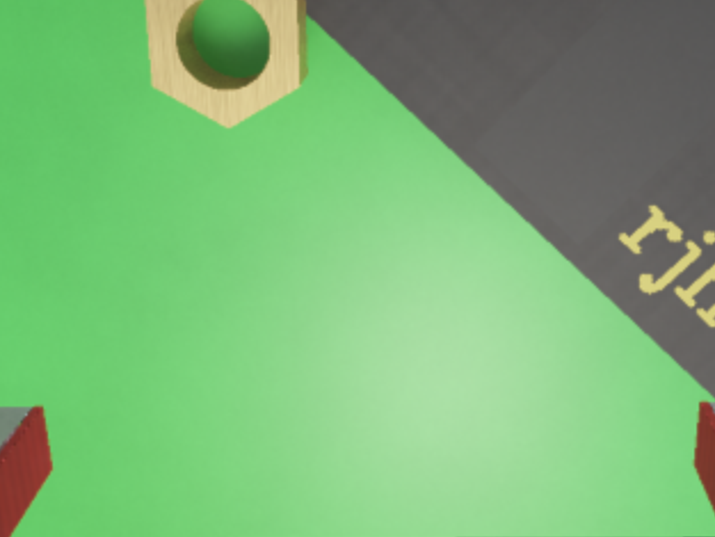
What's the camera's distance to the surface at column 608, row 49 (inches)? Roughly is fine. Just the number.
11
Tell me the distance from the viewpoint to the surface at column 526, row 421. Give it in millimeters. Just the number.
327
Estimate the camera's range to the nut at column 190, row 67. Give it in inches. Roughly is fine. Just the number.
11
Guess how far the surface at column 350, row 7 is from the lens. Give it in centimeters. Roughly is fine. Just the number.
29
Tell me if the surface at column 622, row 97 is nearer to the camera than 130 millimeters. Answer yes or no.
No.
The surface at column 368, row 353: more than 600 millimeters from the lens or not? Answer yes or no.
No.
